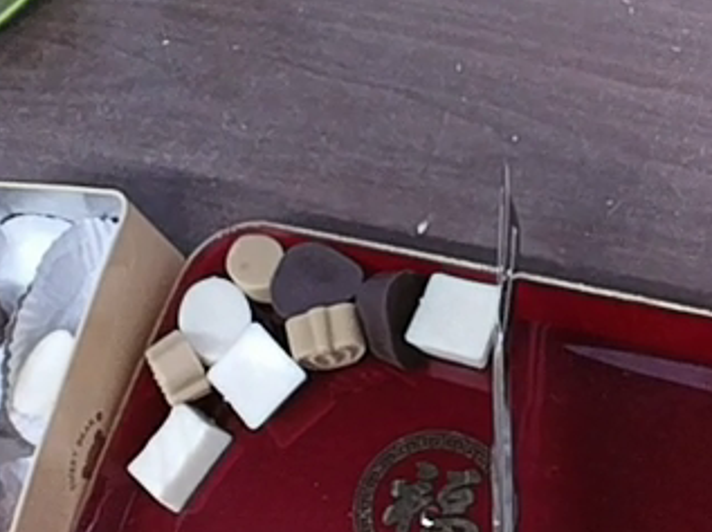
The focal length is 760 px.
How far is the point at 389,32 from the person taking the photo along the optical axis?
352 millimetres

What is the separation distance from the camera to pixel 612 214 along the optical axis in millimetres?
272

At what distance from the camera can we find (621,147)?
0.935 feet

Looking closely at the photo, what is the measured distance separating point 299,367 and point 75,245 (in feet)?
0.386

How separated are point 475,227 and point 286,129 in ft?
0.345

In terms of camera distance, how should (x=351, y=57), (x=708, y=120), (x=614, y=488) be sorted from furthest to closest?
(x=351, y=57)
(x=708, y=120)
(x=614, y=488)

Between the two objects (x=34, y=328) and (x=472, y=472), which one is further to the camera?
(x=34, y=328)

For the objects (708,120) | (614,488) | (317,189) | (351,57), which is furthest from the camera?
(351,57)

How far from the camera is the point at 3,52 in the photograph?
0.457 m

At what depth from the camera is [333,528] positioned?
24.8 centimetres

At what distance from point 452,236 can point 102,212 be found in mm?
145

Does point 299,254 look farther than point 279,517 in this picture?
Yes

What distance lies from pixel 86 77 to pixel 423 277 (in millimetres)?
257

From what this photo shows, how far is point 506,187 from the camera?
291mm

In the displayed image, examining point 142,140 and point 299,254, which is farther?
point 142,140

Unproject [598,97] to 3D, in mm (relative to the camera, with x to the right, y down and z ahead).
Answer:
(99, -70, 299)

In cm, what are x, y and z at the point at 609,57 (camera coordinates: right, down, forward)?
(10.8, -9.1, 30.7)

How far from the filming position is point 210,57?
0.382 m

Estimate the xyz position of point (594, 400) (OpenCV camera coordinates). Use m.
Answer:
(0.078, 0.045, 0.241)

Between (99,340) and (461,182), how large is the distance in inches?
5.96

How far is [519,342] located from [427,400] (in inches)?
1.48

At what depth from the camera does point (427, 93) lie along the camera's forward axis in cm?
32.7

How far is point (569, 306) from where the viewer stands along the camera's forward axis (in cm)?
24.6
